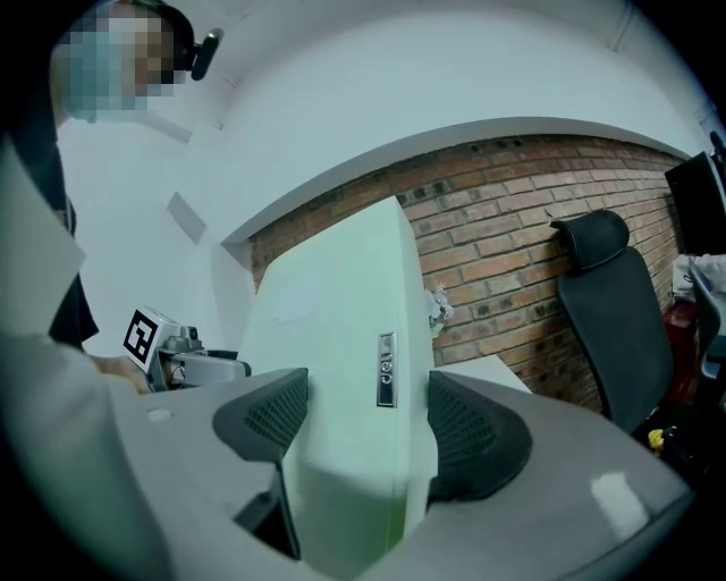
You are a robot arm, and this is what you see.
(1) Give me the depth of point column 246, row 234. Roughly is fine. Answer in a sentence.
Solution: The camera's distance to point column 246, row 234 comes out to 646 mm.
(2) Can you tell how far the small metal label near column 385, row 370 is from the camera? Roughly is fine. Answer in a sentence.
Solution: Seen from the camera, the small metal label near column 385, row 370 lies at a depth of 82 mm.
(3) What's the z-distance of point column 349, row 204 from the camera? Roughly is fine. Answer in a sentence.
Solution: Relative to the camera, point column 349, row 204 sits at a depth of 585 mm.
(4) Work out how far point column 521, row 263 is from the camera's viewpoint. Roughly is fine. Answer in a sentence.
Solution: In camera coordinates, point column 521, row 263 has a depth of 413 mm.
